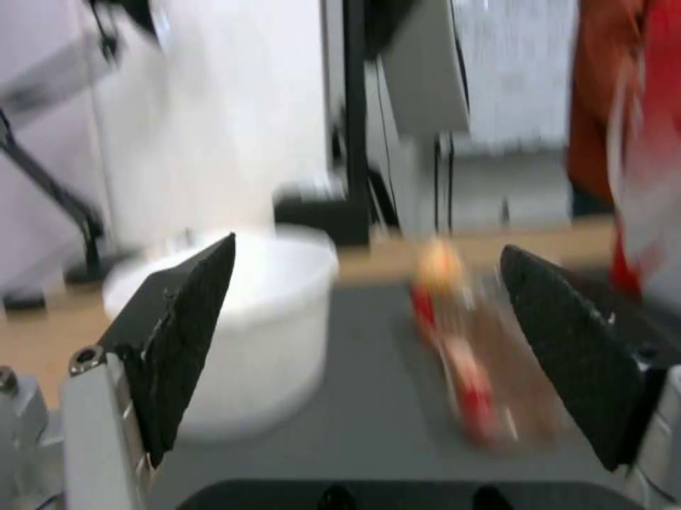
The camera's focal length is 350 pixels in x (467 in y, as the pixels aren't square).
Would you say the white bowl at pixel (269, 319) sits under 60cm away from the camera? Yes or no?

Yes.

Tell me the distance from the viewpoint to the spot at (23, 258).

Somewhere near 83.6cm.

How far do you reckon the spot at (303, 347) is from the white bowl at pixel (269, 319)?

Somewhere around 4.9cm.

